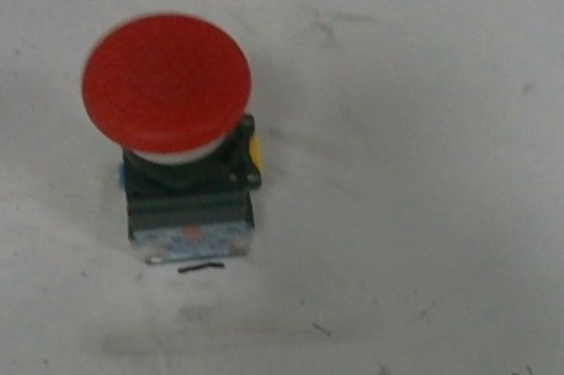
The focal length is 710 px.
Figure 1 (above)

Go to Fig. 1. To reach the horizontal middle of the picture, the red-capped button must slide right.
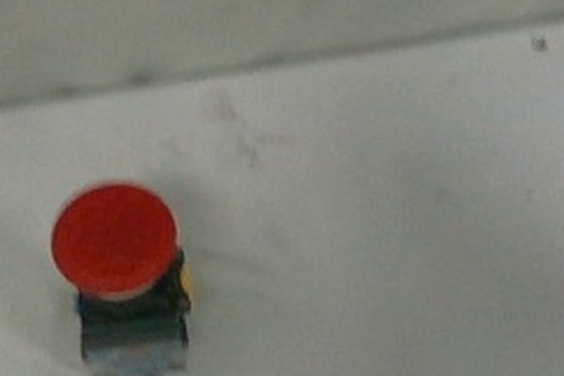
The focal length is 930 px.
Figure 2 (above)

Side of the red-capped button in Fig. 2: left.
